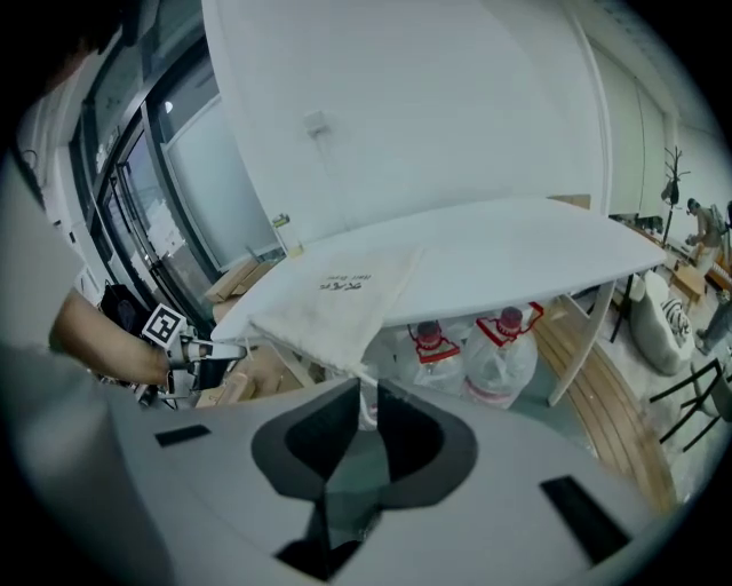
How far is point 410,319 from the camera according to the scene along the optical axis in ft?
0.685

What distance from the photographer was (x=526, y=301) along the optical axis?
6.63 inches

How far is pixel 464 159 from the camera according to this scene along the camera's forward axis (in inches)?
23.05

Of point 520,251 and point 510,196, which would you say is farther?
point 510,196

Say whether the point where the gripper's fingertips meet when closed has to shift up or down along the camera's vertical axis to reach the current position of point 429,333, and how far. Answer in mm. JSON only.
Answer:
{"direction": "down", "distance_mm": 60}

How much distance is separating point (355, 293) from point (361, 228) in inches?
20.86

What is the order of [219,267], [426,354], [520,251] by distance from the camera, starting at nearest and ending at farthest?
[520,251] → [426,354] → [219,267]

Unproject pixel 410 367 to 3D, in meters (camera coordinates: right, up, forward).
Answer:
(0.127, -0.230, 0.503)

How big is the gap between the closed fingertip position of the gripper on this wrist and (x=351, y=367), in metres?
0.071

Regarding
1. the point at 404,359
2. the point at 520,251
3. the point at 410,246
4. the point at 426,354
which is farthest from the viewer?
the point at 404,359

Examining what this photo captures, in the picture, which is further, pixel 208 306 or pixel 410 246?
pixel 208 306

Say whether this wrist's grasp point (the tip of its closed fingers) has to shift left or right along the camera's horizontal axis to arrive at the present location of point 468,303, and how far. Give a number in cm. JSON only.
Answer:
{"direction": "right", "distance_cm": 12.8}

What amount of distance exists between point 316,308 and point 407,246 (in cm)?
24.5

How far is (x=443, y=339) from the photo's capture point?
1.556ft

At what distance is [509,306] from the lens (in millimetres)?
176

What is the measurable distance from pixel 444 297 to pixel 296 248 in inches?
24.17

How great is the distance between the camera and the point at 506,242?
0.285m

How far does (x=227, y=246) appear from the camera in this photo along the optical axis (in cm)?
114.3

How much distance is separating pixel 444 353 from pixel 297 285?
396 mm

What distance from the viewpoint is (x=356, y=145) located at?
57.7cm

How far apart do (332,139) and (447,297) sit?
30.27 inches

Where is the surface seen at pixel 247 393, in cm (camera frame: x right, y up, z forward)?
(-39.8, -32.7, 45.1)

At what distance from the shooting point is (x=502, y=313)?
42.9cm

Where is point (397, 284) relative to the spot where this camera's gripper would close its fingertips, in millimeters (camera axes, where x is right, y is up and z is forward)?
(51, 67, 154)

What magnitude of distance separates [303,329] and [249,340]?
144 millimetres

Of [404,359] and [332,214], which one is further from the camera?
[332,214]

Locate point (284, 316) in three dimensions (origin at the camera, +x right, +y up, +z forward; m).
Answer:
(-0.147, -0.040, 0.281)
